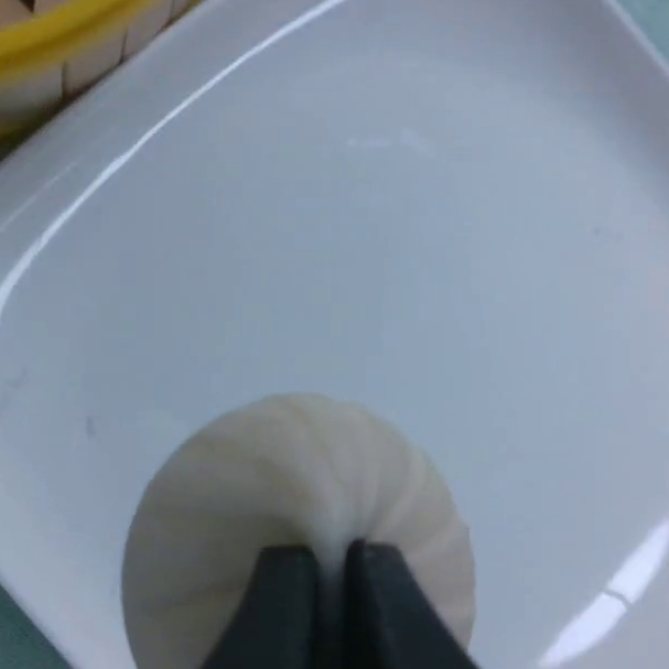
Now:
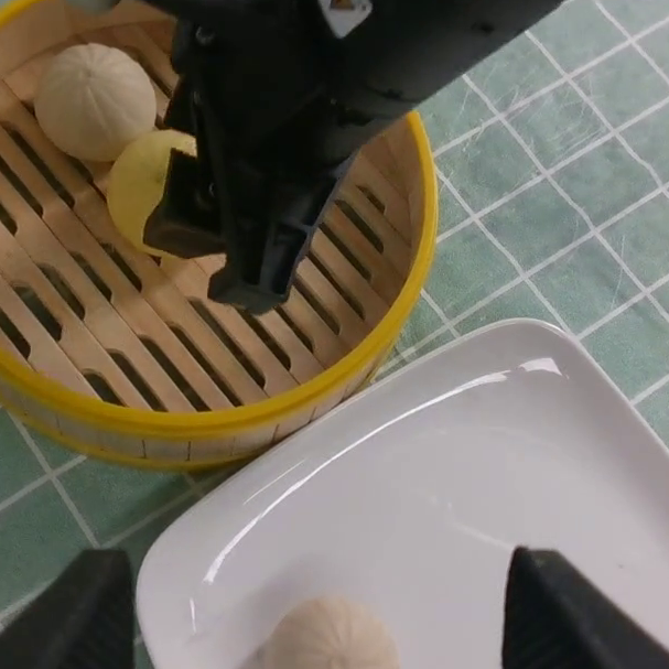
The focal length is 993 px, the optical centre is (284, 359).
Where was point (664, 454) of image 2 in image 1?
[656, 64]
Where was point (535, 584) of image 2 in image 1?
on the gripper
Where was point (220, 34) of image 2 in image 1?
out of view
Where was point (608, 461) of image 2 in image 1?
[572, 82]
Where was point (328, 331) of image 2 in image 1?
out of view
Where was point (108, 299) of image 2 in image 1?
out of view
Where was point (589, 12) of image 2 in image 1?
out of view
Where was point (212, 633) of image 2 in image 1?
[8, 409]
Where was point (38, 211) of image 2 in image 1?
out of view
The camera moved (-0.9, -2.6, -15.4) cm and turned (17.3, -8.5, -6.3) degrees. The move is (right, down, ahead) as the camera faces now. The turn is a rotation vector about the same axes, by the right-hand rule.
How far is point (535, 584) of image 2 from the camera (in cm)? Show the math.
Match in image 1: it moves with the camera, so can't triangulate
Depth by eye ≈ 10.5 cm
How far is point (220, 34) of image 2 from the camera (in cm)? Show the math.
Match in image 1: out of view, so can't triangulate
Depth by eye ≈ 28.4 cm
